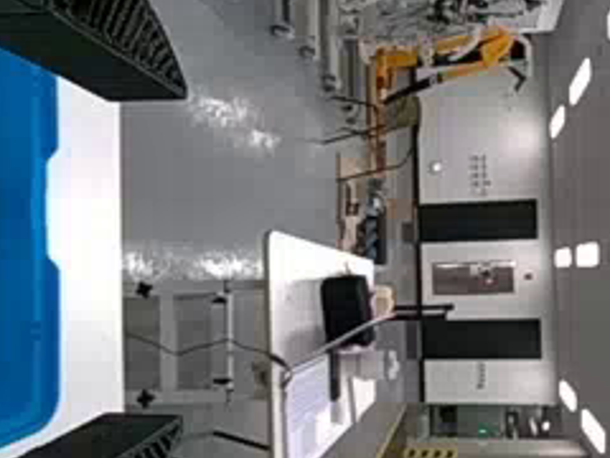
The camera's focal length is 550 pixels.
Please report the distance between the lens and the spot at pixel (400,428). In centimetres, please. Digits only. 796.6
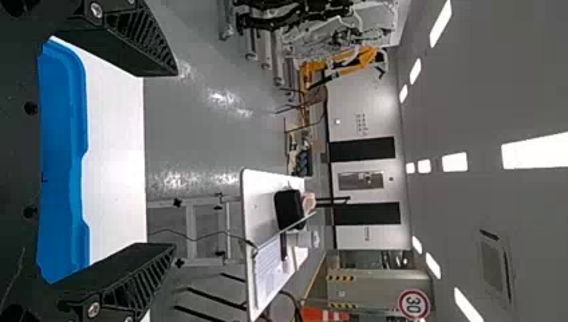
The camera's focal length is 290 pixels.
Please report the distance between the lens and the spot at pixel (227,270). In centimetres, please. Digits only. 241.9
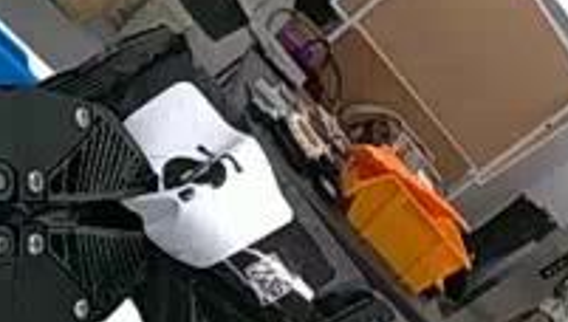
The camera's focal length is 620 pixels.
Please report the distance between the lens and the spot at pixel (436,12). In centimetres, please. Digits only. 340.5
